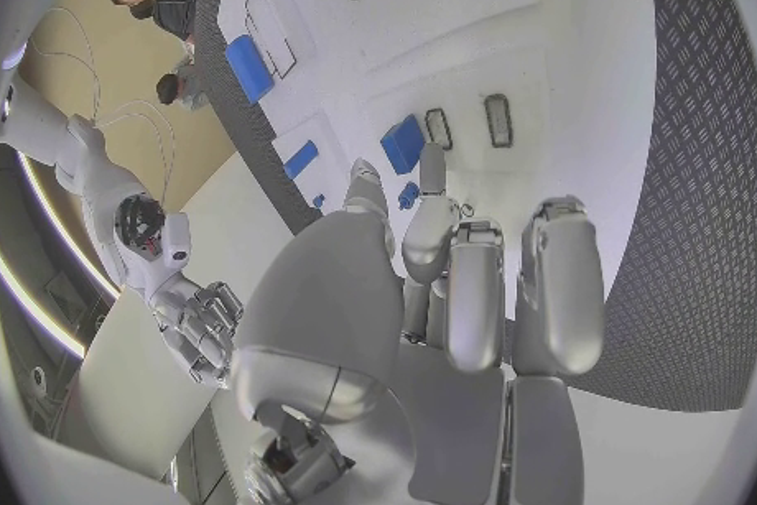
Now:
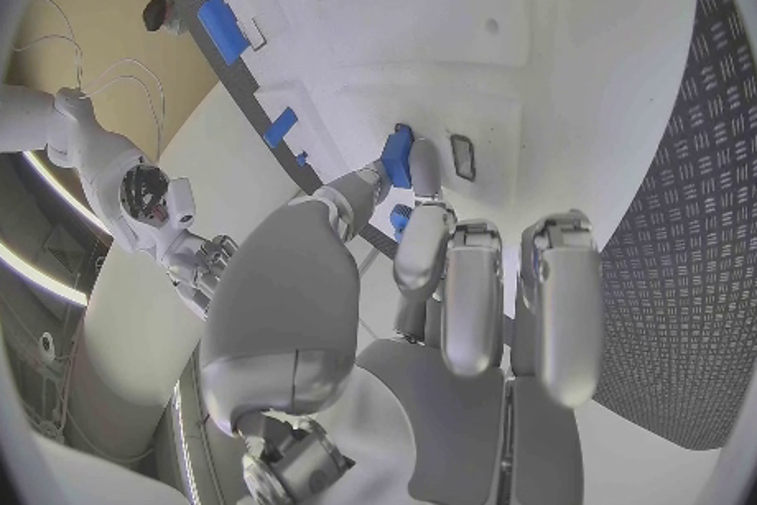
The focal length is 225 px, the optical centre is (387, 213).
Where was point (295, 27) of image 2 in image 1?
[324, 45]
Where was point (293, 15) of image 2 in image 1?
[324, 33]
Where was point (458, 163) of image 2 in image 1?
[493, 130]
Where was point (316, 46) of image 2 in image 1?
[345, 59]
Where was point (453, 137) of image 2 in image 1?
[487, 100]
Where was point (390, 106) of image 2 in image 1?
[420, 94]
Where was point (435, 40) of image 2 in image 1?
[464, 6]
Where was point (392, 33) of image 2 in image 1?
[425, 13]
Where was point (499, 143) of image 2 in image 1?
[531, 90]
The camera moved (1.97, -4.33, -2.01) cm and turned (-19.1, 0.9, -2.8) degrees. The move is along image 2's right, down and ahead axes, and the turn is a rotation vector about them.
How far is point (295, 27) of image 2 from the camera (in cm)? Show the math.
Same point in image 1: (324, 45)
Lens distortion: too large to triangulate
Depth by eye ≈ 12.4 cm
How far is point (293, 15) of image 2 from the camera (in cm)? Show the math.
Same point in image 1: (324, 33)
Lens distortion: too large to triangulate
Depth by eye ≈ 11.7 cm
